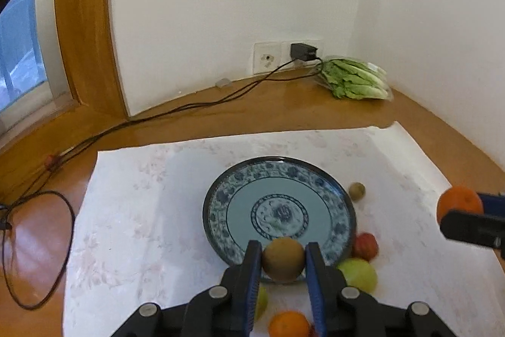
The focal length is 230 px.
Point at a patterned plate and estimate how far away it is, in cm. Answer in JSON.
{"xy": [264, 198], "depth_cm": 28.4}
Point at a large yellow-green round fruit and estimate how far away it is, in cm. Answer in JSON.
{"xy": [358, 272], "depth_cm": 19.6}
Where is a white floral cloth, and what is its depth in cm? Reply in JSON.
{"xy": [140, 248], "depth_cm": 21.9}
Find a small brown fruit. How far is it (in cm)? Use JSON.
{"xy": [282, 261], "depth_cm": 11.3}
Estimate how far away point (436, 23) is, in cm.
43.5
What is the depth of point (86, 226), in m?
0.219
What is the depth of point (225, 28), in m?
0.418
